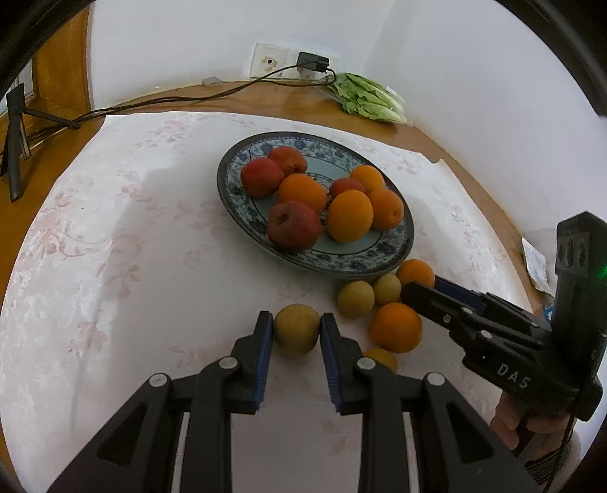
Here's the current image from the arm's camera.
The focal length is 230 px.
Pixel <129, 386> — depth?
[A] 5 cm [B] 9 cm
B
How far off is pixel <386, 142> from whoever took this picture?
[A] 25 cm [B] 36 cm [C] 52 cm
B
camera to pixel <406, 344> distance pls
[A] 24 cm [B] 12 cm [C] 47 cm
B
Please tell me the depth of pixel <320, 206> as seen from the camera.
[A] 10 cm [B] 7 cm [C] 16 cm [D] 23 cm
C
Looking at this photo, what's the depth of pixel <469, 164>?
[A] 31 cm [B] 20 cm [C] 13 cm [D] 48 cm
D
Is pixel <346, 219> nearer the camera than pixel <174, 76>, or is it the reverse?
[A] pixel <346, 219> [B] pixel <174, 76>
A
